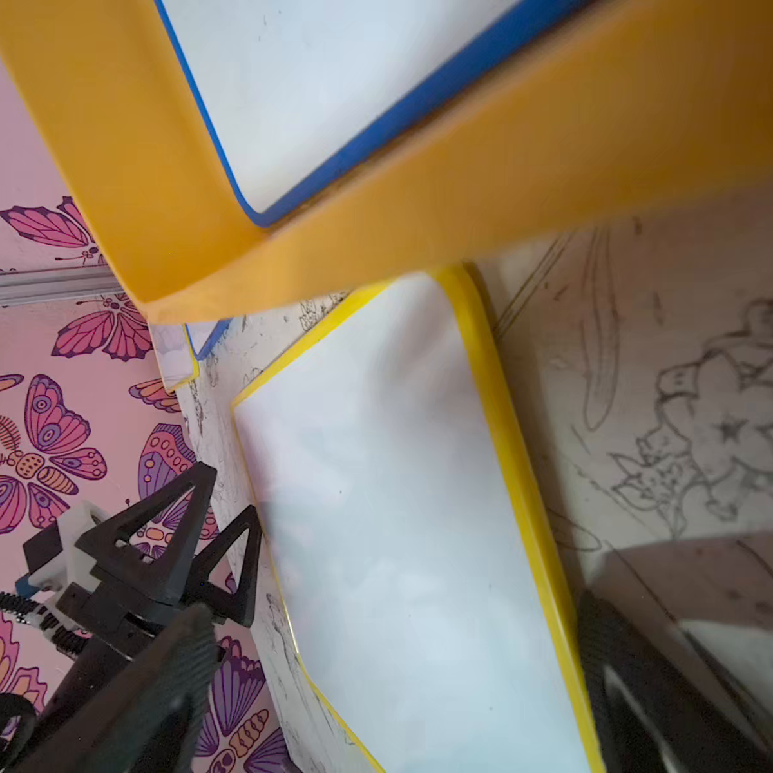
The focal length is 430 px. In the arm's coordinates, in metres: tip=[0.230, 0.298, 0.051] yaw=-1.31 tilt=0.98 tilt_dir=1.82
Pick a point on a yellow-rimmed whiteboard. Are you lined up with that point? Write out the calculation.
Yellow-rimmed whiteboard: at (411, 545)
Spot straight below the gripper: (518, 549)
Offset right in the picture ≈ -0.039 m
Offset up in the picture ≈ -0.028 m
Picture right, in the arm's axes = (cos(yaw), sin(yaw)) = (cos(-1.31), sin(-1.31)) = (0.258, -0.966)
Picture up, in the arm's axes = (-sin(yaw), cos(yaw)) = (0.966, 0.258)
Move = offset right * picture right + offset up * picture up = -0.039 * (0.258, -0.966) + (-0.028) * (0.966, 0.258) = (-0.037, 0.030) m
Target = tip + move = (0.230, 0.298) + (-0.037, 0.030) = (0.193, 0.328) m
Length of the move = sqrt((-0.037)^2 + 0.030^2) = 0.048 m
Lined up (within 0.02 m)? 0.048 >= 0.02, so no
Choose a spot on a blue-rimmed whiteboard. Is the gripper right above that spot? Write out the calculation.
Blue-rimmed whiteboard: at (312, 78)
Spot straight below the gripper: (518, 549)
Offset right in the picture ≈ -0.089 m
Offset up in the picture ≈ 0.106 m
Picture right, in the arm's axes = (cos(yaw), sin(yaw)) = (cos(-1.31), sin(-1.31)) = (0.258, -0.966)
Picture up, in the arm's axes = (-sin(yaw), cos(yaw)) = (0.966, 0.258)
Move = offset right * picture right + offset up * picture up = -0.089 * (0.258, -0.966) + 0.106 * (0.966, 0.258) = (0.079, 0.113) m
Target = tip + move = (0.230, 0.298) + (0.079, 0.113) = (0.309, 0.411) m
Length of the move = sqrt(0.079^2 + 0.113^2) = 0.138 m
Lined up (within 0.02 m)? 0.138 >= 0.02, so no
